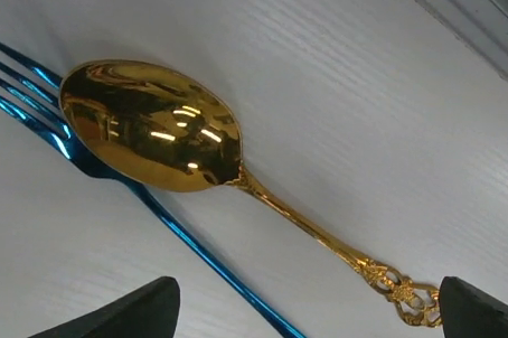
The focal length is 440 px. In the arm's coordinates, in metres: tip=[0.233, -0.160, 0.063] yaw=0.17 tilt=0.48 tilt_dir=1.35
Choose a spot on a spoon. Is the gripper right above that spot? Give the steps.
Spoon: pixel (153, 123)
Spot straight below the gripper: (286, 222)
Gap right in the picture ≈ -0.046 m
Gap up in the picture ≈ 0.051 m
Picture right, in the arm's axes = (cos(yaw), sin(yaw)) = (cos(0.17), sin(0.17)) = (0.986, 0.169)
Picture up, in the arm's axes = (-sin(yaw), cos(yaw)) = (-0.169, 0.986)
Move = gap right · picture right + gap up · picture up = -0.046 · (0.986, 0.169) + 0.051 · (-0.169, 0.986) = (-0.054, 0.043) m
Goal = tip + move = (0.233, -0.160) + (-0.054, 0.043) = (0.179, -0.117) m
Distance to move = √((-0.054)² + 0.043²) = 0.069 m
Lined up (within 0.02 m)? 0.069 ≥ 0.02, so no
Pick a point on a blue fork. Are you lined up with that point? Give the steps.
Blue fork: pixel (34, 95)
Spot straight below the gripper: (286, 222)
Gap right in the picture ≈ -0.089 m
Gap up in the picture ≈ 0.057 m
Picture right, in the arm's axes = (cos(yaw), sin(yaw)) = (cos(0.17), sin(0.17)) = (0.986, 0.169)
Picture up, in the arm's axes = (-sin(yaw), cos(yaw)) = (-0.169, 0.986)
Move = gap right · picture right + gap up · picture up = -0.089 · (0.986, 0.169) + 0.057 · (-0.169, 0.986) = (-0.097, 0.041) m
Goal = tip + move = (0.233, -0.160) + (-0.097, 0.041) = (0.136, -0.119) m
Distance to move = √((-0.097)² + 0.041²) = 0.105 m
Lined up (within 0.02 m)? 0.105 ≥ 0.02, so no
